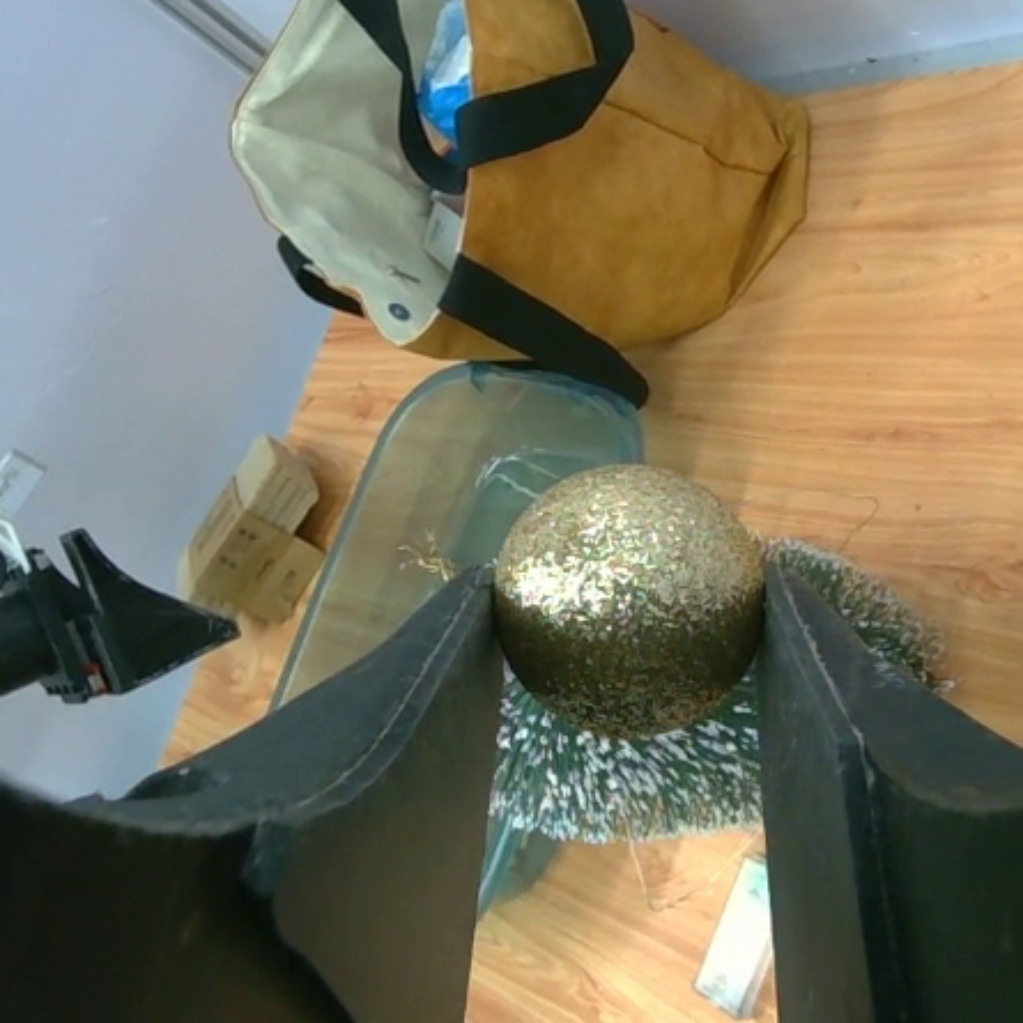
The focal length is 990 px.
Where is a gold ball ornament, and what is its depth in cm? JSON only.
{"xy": [631, 557], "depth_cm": 12.9}
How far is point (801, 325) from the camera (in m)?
0.66
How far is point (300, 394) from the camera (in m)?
1.03
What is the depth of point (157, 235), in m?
0.91
